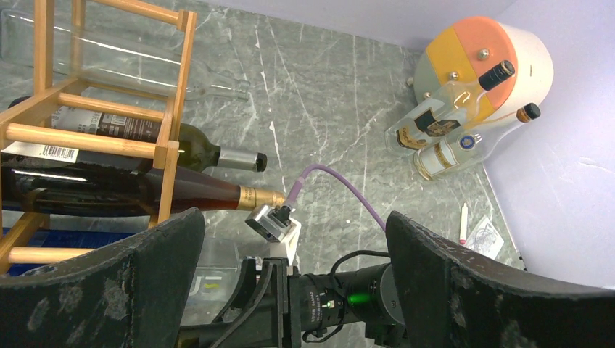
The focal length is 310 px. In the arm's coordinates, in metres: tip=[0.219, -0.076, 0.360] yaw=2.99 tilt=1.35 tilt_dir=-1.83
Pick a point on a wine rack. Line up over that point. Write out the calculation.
Wine rack: at (32, 132)
Spot straight below the gripper: (190, 282)
Offset right in the picture ≈ -0.151 m
Offset up in the picture ≈ 0.072 m
Picture right, in the arm's axes = (cos(yaw), sin(yaw)) = (cos(2.99), sin(2.99)) = (-0.989, 0.151)
Picture up, in the arm's axes = (-sin(yaw), cos(yaw)) = (-0.151, -0.989)
Move = offset right × picture right + offset up × picture up = -0.151 × (-0.989, 0.151) + 0.072 × (-0.151, -0.989) = (0.138, -0.094) m
New position = tip + move = (0.219, -0.076) + (0.138, -0.094) = (0.357, -0.170) m
Distance to move = √(0.138² + (-0.094)²) = 0.167 m
Lined up before moving (within 0.02 m)? 0.167 ≥ 0.02, so no
